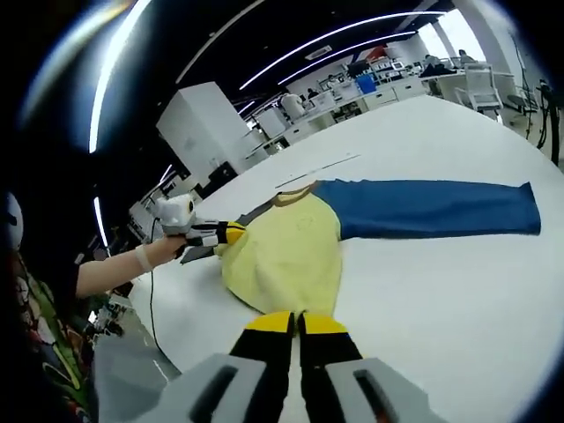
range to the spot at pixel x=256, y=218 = 0.48 meters.
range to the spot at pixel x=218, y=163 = 2.76 meters.
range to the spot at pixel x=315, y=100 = 1.96 meters.
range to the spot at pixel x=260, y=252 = 0.31 meters.
